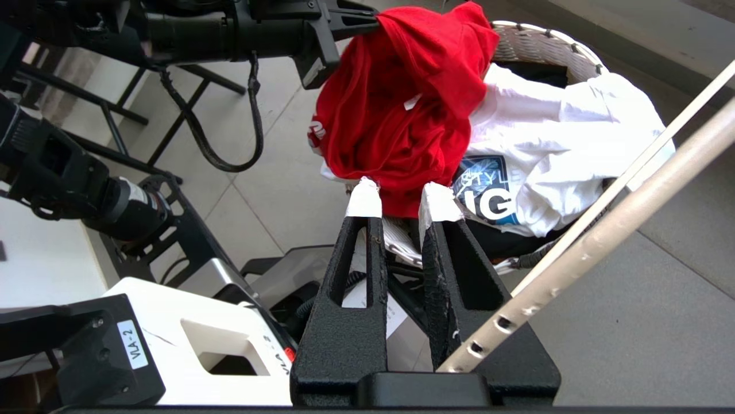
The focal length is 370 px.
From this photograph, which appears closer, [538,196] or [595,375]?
[538,196]

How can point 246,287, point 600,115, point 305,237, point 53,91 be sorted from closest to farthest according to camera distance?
point 600,115
point 246,287
point 305,237
point 53,91

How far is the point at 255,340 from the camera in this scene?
51.4 centimetres

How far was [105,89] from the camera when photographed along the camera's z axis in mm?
1359

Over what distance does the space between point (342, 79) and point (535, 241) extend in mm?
294

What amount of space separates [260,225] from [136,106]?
89.8cm

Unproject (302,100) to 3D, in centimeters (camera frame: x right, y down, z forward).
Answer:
(-20.0, -31.9, 111.4)

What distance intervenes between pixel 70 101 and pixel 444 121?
1466 millimetres

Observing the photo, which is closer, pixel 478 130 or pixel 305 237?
pixel 478 130

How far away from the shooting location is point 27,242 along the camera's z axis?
128.4 cm

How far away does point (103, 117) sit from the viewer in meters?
1.415

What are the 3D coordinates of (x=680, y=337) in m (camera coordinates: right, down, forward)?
(0.514, 0.215, 0.616)

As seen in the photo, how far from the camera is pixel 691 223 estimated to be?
0.635 metres

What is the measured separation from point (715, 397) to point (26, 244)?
186.2 centimetres

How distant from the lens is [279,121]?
1.151 meters

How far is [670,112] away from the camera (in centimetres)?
68.5

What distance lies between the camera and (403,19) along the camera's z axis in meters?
0.380
